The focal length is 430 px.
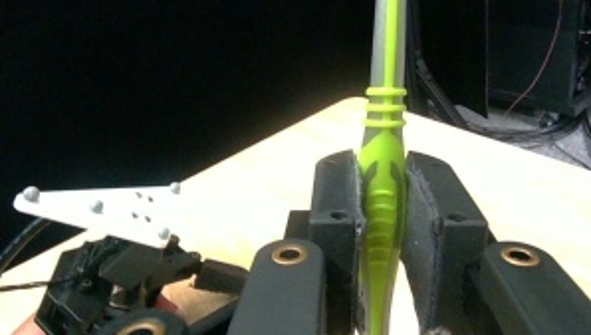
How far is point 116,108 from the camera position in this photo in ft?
3.72

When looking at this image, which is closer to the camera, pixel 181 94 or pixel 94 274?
pixel 94 274

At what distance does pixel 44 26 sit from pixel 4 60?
108mm

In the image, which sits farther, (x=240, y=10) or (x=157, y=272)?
(x=240, y=10)

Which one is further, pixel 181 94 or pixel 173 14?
pixel 181 94

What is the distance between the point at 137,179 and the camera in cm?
122.6

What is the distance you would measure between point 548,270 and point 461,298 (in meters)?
0.02

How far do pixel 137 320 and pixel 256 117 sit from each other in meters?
1.32

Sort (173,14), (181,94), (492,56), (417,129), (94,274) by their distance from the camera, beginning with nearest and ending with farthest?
1. (94,274)
2. (417,129)
3. (173,14)
4. (181,94)
5. (492,56)

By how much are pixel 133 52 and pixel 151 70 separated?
60 mm

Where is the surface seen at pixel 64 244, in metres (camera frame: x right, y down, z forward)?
(-0.244, 0.083, 0.482)

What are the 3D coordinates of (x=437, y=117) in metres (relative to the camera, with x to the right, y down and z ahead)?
(0.510, -0.178, 1.507)

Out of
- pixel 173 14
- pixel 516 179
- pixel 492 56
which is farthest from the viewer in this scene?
pixel 492 56

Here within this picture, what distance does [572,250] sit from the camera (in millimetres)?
300

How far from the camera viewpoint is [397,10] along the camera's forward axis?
0.10 meters

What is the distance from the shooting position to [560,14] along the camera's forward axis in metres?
1.28

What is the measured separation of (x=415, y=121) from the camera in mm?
519

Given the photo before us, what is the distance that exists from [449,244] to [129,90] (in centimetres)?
117.1

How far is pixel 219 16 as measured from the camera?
3.951 feet

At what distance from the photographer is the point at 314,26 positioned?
1.38m

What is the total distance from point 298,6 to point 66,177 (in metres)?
0.80

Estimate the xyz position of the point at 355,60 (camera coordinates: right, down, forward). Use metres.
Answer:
(0.218, -0.380, 1.521)

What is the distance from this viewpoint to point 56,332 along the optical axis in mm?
242
